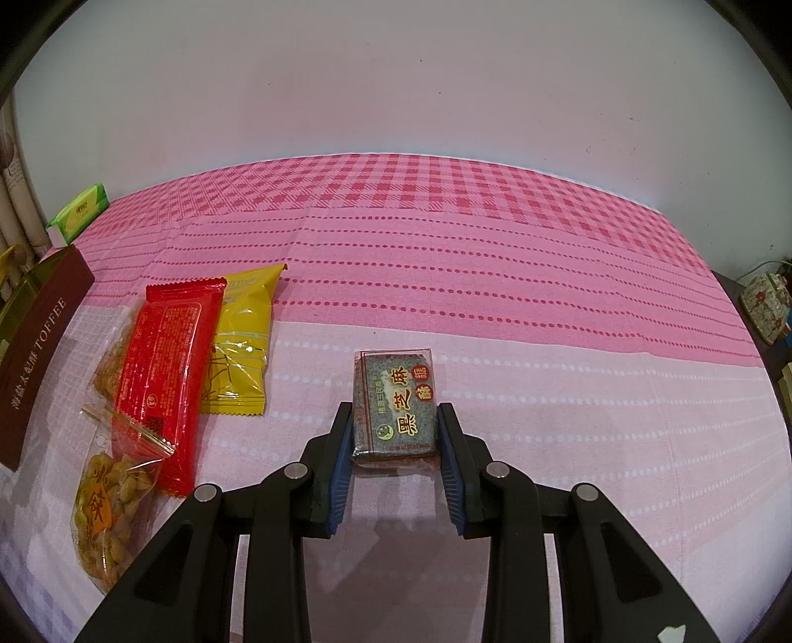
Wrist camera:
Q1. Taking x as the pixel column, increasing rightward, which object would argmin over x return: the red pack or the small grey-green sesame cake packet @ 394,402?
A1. the red pack

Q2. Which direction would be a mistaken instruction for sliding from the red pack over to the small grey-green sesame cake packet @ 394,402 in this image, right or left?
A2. left

